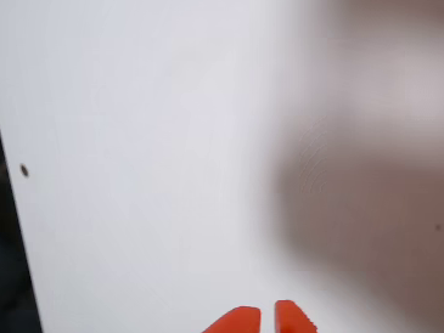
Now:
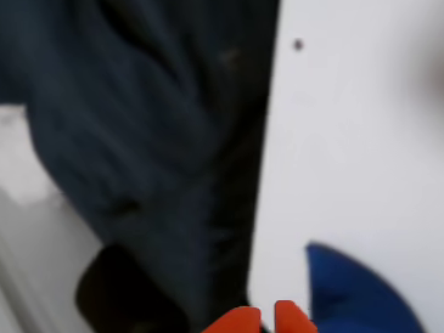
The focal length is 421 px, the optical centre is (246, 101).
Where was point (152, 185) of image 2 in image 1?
out of view
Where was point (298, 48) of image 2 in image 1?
[26, 173]
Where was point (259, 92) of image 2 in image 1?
hidden
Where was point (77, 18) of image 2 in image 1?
out of view
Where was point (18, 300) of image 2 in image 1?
out of view
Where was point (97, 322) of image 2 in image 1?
out of view
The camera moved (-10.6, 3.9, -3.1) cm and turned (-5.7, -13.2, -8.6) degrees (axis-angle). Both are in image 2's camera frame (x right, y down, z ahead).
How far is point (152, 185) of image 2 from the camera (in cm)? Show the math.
Match in image 1: out of view, so can't triangulate
Depth by eye ≈ 59.7 cm
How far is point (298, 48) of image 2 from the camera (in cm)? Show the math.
Match in image 1: (26, 173)
Lens distortion: small
Without the rotation = (26, 173) rotated by (5.7, 13.2, 8.6) degrees = (135, 103)
Shift in x = 135 - 298 = -163 px
Pixels from centre = 135 - 246 = -111 px
Depth = (focal length · move right - pixels from centre · move ahead) / shift = (421 · (-10.6) - (-111) · (-3.1)) / (-163) = (-4462.6 - 344.1) / (-163) = -4806.7 / (-163) = 29.5 cm
